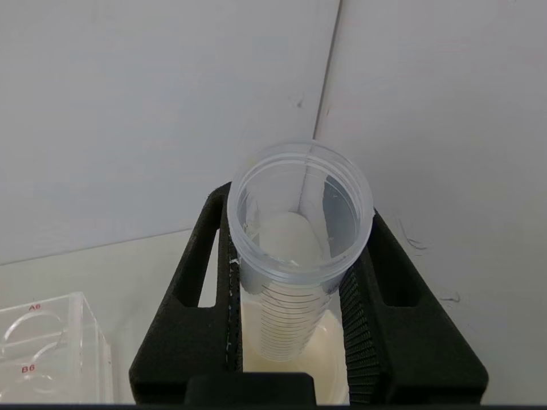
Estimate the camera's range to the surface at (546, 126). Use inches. Seen from the camera, the surface at (546, 126) lies at a depth of 5.7 inches.
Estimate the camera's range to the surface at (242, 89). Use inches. Seen from the camera, the surface at (242, 89) lies at a depth of 10.7 inches.
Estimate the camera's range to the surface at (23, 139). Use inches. Seen from the camera, the surface at (23, 139) lies at a depth of 9.4 inches.
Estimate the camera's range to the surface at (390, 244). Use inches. Seen from the camera, the surface at (390, 244) lies at a depth of 4.4 inches.
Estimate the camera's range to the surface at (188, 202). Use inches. Seen from the camera, the surface at (188, 202) lies at a depth of 13.0 inches.
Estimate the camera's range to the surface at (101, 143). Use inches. Seen from the camera, the surface at (101, 143) lies at a depth of 10.3 inches.
